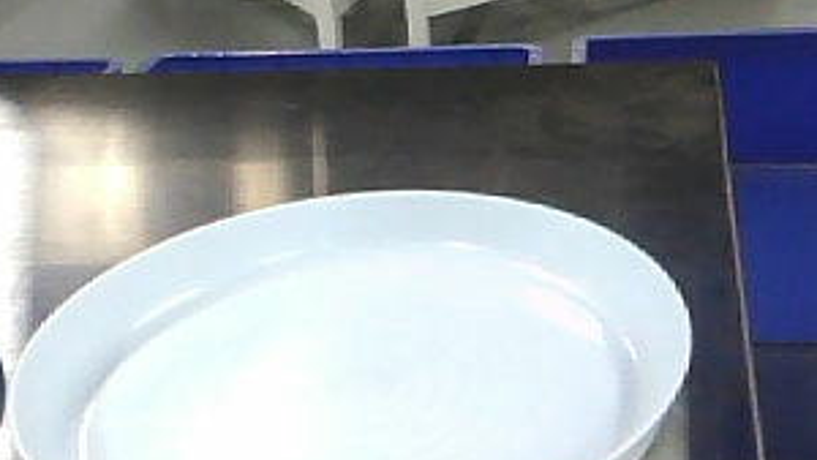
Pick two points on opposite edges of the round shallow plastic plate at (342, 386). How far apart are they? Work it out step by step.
Actual size ≈ 17.6 cm
Endpoints: (15, 422), (686, 349)
Size in the image = sqrt((686 - 15)^2 + (422 - 349)^2) = 675 px
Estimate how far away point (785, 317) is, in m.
1.119
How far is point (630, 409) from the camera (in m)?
0.356
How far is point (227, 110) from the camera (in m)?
0.583
